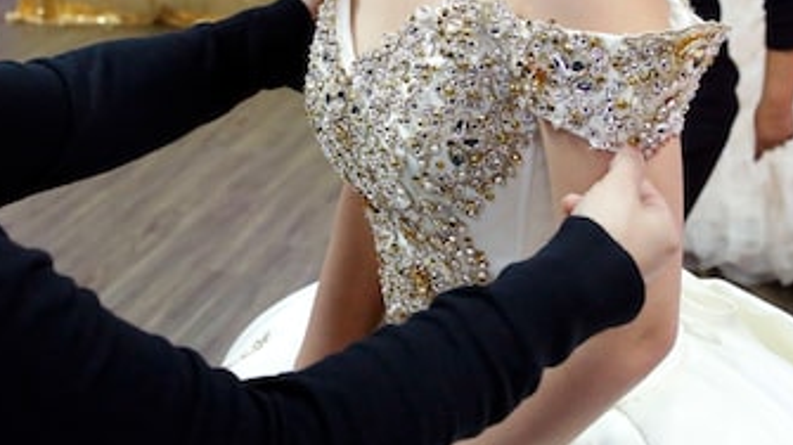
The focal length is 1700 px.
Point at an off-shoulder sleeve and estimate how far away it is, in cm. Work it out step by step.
Pixel: (616, 81)
Edges: (529, 86), (706, 67)
Size in the image = √((706 − 529)² + (86 − 67)²) = 178 px
Actual size ≈ 12.4 cm
Distance = focal length × actual size / size in the image = 1700 × 12.4 / 178 = 118.4 cm
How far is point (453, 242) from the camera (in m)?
1.311
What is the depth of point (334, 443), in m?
0.939
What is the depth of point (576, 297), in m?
1.002
